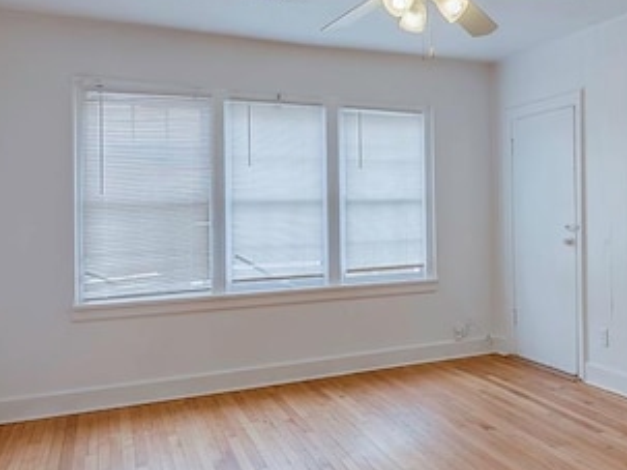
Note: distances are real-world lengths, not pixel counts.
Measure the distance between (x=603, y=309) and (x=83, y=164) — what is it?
365 centimetres

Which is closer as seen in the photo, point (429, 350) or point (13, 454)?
point (13, 454)

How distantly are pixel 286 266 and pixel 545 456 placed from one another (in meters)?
2.37

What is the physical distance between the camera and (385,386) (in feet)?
14.7

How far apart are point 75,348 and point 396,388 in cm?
213

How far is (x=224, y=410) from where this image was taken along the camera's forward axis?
415 cm

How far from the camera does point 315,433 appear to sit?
364 cm

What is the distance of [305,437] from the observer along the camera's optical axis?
3.59 metres

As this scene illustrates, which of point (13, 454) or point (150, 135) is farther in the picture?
point (150, 135)

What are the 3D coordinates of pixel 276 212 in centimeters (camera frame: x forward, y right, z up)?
(473, -25, 18)

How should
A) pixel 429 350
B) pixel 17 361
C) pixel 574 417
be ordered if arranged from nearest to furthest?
pixel 574 417 < pixel 17 361 < pixel 429 350

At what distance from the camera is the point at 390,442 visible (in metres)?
3.43

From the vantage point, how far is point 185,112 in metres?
4.50

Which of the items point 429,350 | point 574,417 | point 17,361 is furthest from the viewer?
point 429,350

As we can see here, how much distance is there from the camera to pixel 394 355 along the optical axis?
16.4 feet

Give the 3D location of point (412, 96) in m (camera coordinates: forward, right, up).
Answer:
(5.02, 0.85, 1.16)

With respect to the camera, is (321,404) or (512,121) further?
(512,121)

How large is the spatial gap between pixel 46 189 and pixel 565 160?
3.57 meters

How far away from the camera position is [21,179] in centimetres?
423

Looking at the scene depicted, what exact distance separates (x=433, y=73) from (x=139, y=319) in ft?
9.71

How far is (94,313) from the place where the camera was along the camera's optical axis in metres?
4.35

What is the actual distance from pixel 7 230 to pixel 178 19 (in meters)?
1.71

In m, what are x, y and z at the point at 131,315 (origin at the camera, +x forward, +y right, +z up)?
(4.42, -1.17, -0.53)
